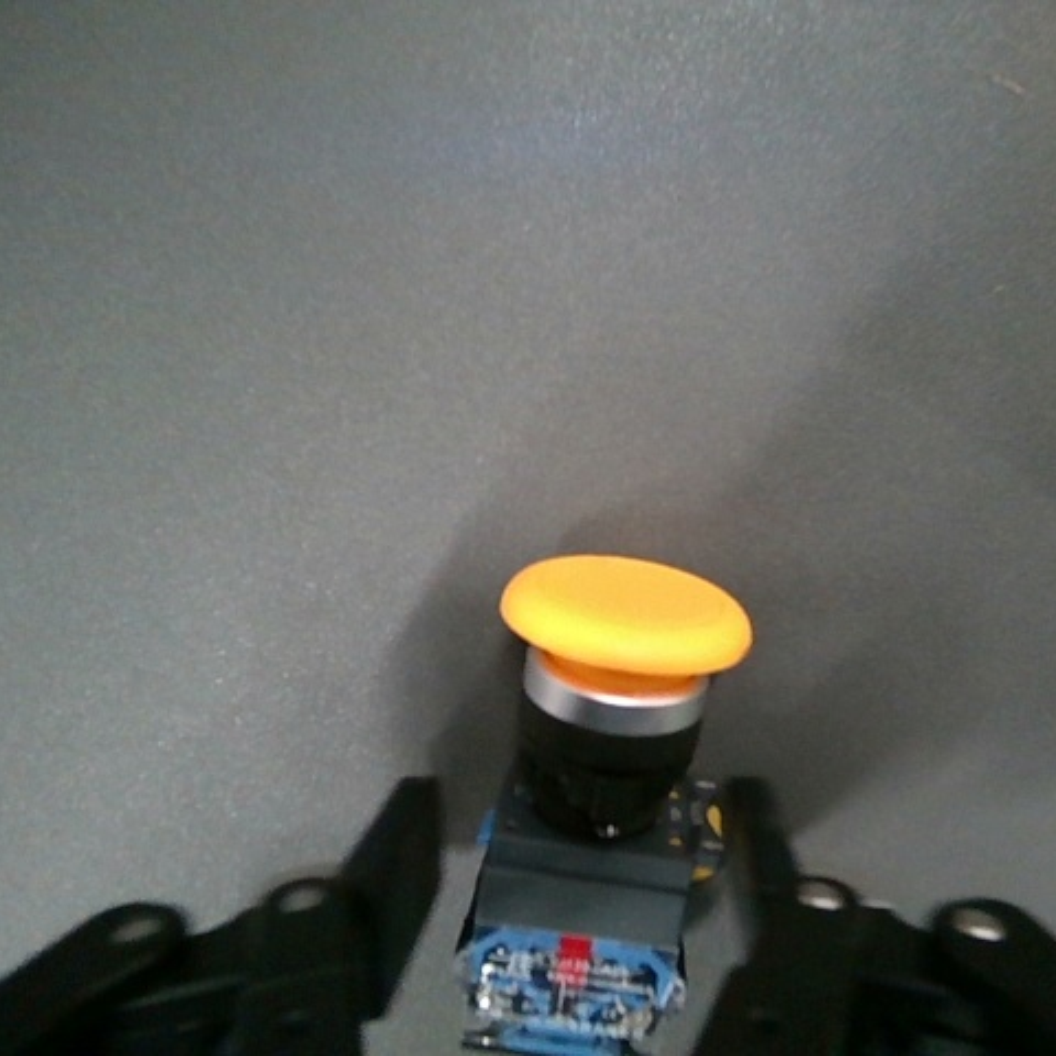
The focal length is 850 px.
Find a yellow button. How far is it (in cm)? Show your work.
Position in the image: (603, 614)
Edge pixels: (504, 618), (746, 618)
Size in pixels = 746 − 504 = 242 px
Physical size ≈ 3.9 cm
Distance from the camera = focal length × physical size ÷ size in pixels = 850 × 3.9 ÷ 242 = 13.7 cm
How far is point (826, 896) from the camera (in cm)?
11.3
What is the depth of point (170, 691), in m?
0.15
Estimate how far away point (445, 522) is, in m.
0.15
